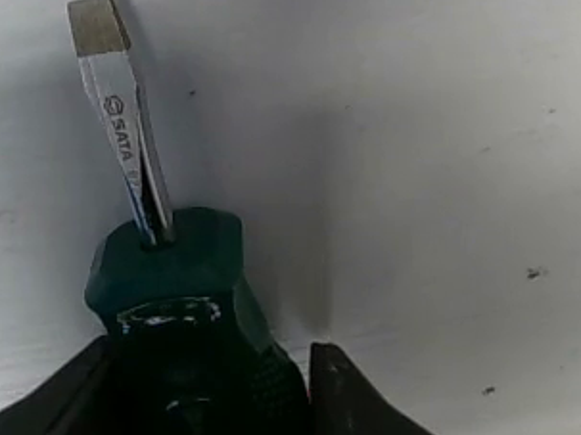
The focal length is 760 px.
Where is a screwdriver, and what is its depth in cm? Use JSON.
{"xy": [215, 414], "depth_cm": 12.3}
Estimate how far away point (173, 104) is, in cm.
11.6
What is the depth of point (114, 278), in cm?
11.8
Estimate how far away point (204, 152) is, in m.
0.122
